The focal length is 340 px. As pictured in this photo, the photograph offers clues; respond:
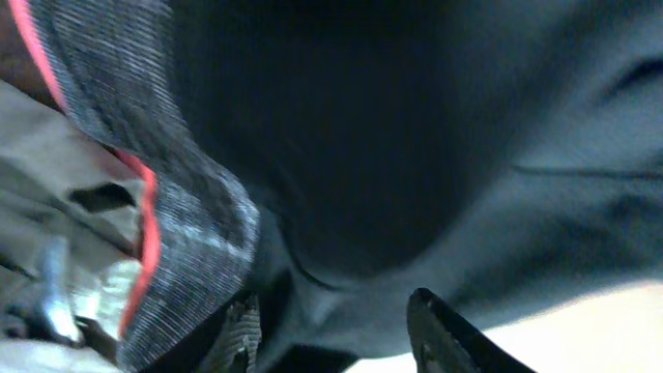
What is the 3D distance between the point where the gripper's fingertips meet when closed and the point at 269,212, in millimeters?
46

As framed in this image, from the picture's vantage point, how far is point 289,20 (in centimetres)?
9.9

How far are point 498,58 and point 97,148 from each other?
0.421 ft

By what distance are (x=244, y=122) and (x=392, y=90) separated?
0.166ft

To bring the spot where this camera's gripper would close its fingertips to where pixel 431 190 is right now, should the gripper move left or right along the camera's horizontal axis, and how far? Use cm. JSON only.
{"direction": "right", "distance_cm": 3.8}

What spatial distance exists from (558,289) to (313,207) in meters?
0.12

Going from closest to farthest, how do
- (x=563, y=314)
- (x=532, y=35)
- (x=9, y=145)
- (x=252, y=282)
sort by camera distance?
1. (x=9, y=145)
2. (x=532, y=35)
3. (x=252, y=282)
4. (x=563, y=314)

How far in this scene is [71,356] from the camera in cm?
12.1

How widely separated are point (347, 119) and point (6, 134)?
9.6cm

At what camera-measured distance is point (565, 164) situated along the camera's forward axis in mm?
130

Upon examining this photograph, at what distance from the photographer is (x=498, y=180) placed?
0.13 metres

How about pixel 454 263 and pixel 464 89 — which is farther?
pixel 454 263

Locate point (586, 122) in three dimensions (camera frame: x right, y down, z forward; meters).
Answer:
(0.092, -0.023, 0.121)

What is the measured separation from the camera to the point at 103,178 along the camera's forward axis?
0.296 ft

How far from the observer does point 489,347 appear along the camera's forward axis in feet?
0.20

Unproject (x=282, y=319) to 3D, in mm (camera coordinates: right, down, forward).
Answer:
(-23, 58, 147)

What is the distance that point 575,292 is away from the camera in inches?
5.86

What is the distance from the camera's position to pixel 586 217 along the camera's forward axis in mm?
141

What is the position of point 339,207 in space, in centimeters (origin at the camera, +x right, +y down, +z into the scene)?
(0.2, 0.8, 13.0)

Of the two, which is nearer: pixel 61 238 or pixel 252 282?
pixel 61 238

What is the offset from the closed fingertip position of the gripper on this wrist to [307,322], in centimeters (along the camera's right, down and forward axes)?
(-1.1, 2.7, 5.4)

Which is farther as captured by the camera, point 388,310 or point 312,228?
point 388,310

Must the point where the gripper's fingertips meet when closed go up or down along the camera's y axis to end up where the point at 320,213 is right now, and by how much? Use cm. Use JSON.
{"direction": "up", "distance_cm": 2.3}

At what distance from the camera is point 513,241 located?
0.14 meters

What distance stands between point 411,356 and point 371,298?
50 millimetres

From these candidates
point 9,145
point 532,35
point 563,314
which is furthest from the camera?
point 563,314

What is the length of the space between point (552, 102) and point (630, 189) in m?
0.06
